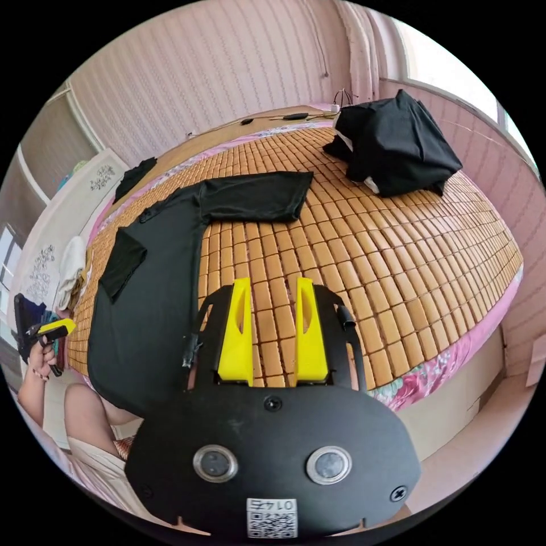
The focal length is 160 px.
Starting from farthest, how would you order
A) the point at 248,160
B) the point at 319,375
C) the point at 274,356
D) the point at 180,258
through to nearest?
the point at 248,160 → the point at 180,258 → the point at 274,356 → the point at 319,375

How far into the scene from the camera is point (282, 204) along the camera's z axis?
35.2cm

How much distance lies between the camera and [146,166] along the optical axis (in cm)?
119.9

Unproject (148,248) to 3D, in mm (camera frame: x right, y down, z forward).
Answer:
(-403, -96, 430)

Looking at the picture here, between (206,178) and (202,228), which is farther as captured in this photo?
(206,178)

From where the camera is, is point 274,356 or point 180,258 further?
point 180,258

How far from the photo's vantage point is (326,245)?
280mm

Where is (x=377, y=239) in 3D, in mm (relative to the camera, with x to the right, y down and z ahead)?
(203, -75, 262)

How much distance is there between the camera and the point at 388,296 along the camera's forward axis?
0.215 metres

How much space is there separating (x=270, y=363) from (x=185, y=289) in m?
0.223

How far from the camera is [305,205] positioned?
33.8 centimetres

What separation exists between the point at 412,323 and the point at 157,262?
580mm

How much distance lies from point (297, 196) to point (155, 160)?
2065 millimetres

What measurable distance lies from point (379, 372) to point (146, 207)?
1047 mm

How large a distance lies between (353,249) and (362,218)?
8.9cm

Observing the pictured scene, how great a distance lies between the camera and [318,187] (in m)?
0.362

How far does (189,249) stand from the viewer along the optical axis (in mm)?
357

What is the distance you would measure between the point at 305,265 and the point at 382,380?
0.221m

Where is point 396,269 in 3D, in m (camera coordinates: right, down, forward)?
(0.218, -0.015, 0.229)

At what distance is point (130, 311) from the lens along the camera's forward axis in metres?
0.317

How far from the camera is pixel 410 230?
9.95 inches

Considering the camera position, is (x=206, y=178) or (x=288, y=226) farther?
(x=206, y=178)

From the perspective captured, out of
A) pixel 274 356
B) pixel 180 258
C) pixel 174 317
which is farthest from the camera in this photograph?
pixel 180 258
